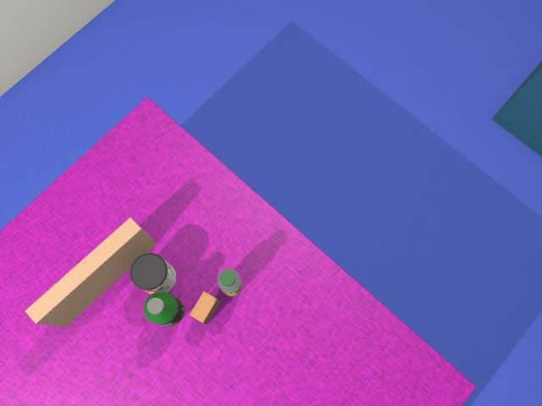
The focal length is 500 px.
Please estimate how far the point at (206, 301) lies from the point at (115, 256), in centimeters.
19.8 centimetres
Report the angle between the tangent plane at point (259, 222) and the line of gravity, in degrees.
90 deg
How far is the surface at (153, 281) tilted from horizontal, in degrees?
1 deg
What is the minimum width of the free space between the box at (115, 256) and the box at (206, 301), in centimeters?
16.0 centimetres
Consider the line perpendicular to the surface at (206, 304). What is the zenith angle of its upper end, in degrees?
1 deg
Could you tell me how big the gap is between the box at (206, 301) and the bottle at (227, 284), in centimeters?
1.9 centimetres
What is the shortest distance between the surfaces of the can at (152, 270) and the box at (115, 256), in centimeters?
2.4 centimetres
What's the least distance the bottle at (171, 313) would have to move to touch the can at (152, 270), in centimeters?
0.6 centimetres
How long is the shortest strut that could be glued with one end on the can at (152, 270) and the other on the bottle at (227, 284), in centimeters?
9.8 centimetres
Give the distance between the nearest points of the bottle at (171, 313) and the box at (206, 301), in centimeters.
2.3 centimetres
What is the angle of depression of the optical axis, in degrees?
74 deg
